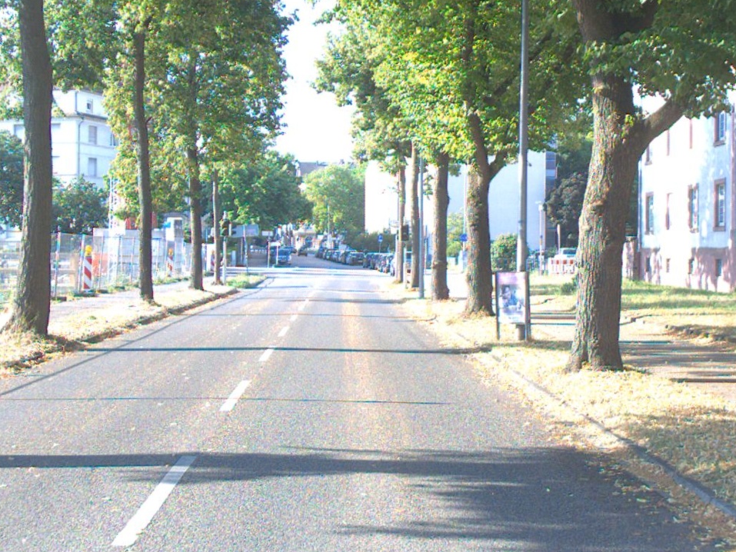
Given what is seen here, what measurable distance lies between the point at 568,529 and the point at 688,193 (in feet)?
162

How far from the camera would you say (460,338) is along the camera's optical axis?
979 inches

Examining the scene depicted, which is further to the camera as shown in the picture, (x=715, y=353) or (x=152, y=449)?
(x=715, y=353)

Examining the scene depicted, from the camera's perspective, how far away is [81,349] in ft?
72.5

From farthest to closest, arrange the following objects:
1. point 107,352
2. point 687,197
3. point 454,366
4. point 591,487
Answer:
point 687,197
point 107,352
point 454,366
point 591,487

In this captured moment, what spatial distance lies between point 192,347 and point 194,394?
816 centimetres

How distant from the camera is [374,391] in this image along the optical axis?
14.9 meters

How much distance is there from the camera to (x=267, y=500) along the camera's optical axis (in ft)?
26.3

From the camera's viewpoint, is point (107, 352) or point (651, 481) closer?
point (651, 481)

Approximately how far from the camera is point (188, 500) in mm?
8083

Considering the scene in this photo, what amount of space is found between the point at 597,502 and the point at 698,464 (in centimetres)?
109

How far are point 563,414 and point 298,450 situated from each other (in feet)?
11.6

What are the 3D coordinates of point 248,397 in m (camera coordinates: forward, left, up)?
(14.21, 1.37, -1.32)

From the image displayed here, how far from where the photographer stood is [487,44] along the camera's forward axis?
28985 millimetres

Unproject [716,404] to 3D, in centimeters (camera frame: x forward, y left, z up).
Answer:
(1245, -349, -123)

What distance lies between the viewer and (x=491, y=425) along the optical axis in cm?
1182

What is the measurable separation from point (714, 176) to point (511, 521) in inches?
1799

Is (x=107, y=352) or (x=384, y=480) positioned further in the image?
(x=107, y=352)

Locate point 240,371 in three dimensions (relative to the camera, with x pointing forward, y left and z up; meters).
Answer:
(17.52, 1.79, -1.29)

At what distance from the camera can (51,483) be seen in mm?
8750

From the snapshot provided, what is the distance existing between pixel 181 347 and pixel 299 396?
9.07 meters

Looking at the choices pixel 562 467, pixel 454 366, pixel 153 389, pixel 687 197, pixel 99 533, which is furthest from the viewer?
pixel 687 197

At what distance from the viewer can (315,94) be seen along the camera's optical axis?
176 ft
